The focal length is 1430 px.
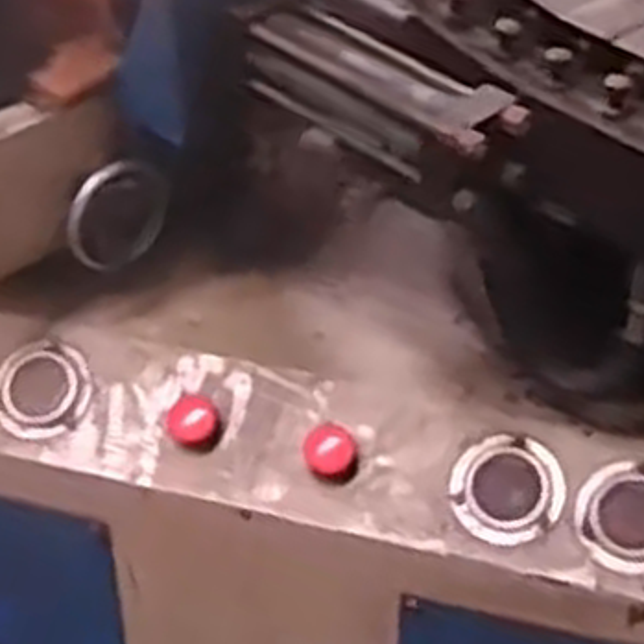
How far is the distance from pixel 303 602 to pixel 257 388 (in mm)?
190

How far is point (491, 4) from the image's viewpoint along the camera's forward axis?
105.4 centimetres

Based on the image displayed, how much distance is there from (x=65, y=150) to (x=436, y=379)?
0.363m

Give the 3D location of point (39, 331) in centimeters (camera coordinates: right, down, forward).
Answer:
(-25.4, 0.8, 127.9)

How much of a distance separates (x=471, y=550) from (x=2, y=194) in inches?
18.78

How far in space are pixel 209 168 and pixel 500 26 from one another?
0.306 metres

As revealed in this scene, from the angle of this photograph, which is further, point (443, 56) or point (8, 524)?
point (8, 524)

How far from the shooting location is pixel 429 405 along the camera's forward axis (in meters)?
1.184

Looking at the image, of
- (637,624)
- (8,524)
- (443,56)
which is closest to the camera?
(443,56)

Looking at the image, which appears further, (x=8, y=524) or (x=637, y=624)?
(x=8, y=524)

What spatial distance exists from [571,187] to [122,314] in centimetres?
41.9

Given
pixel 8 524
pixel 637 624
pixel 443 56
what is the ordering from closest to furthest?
pixel 443 56 < pixel 637 624 < pixel 8 524

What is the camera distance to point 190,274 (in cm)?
130.5

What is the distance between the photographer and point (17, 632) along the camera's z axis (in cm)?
139.5

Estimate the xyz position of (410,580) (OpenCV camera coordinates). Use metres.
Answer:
(0.072, 0.209, 1.157)

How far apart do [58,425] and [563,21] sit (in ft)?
1.773

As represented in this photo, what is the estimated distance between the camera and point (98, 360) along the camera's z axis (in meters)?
1.252

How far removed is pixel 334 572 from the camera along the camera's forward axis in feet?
3.888

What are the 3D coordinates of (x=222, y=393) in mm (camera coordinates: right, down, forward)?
(-85, 61, 1213)

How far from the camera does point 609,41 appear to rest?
100.6cm

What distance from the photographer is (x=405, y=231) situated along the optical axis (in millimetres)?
1379

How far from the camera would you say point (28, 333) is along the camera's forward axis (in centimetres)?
127.9
